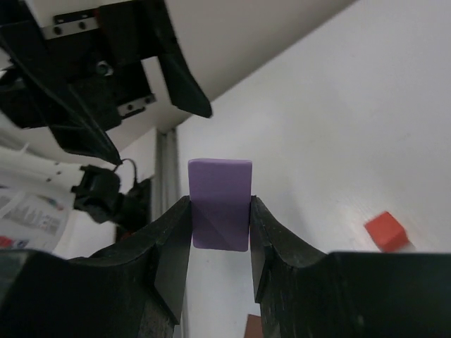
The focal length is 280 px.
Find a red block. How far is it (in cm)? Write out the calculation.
Pixel: (385, 232)
Edges: (374, 241), (401, 224)
Apparent span = √((401 − 374)² + (241 − 224)²) = 32 px
Physical span ≈ 3.3 cm
Distance = focal length × physical span ÷ apparent span = 280 × 3.3 ÷ 32 = 28.9 cm
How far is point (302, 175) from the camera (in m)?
0.433
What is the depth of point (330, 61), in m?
0.553
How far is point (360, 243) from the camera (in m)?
0.330
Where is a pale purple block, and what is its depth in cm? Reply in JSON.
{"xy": [220, 179], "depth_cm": 13.5}
